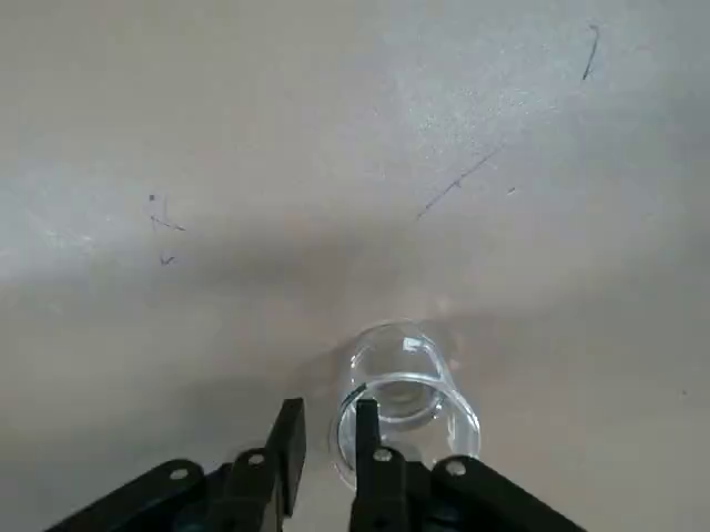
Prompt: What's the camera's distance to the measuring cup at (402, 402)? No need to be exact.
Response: 20 cm

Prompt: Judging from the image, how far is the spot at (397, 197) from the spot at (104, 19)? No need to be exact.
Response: 14 cm

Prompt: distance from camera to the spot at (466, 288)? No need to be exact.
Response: 19 cm

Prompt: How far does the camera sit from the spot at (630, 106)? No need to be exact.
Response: 18 cm

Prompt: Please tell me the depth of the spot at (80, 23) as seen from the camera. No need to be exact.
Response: 17 cm

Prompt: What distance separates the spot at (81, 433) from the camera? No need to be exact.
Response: 21 cm

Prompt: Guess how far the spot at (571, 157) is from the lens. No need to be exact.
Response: 18 cm

